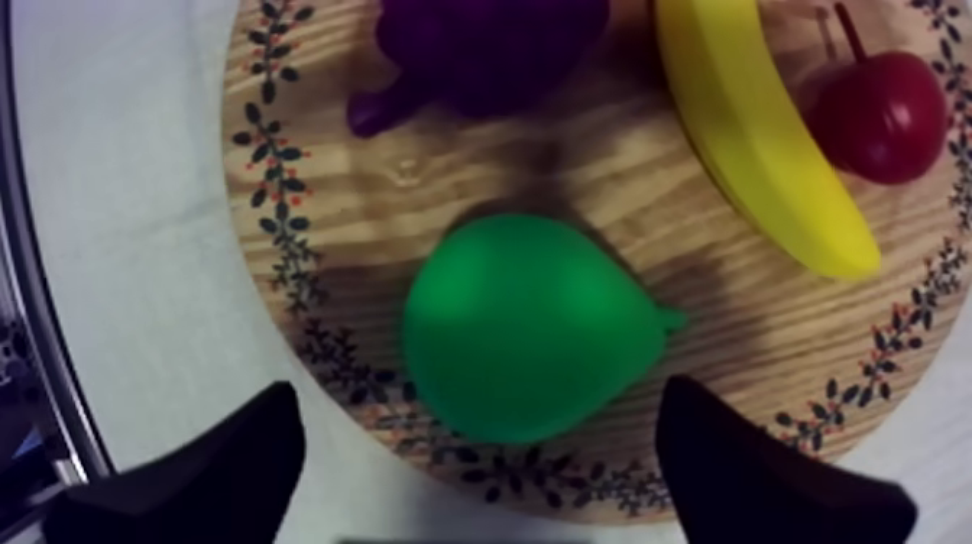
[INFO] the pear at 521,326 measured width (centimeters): 6.3
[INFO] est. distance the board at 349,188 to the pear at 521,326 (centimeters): 8.2
